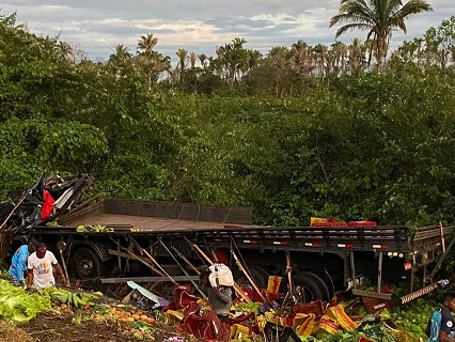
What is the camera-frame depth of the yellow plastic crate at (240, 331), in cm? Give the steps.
Opposite edges: (230, 332), (250, 332)
Actual span across the line of sight ≈ 29.6 cm
Span in pixels = 250 − 230 = 20 px
Focal length ≈ 620 px
Depth = focal length × actual span / span in pixels = 620 × 29.6 / 20 = 917.6 cm
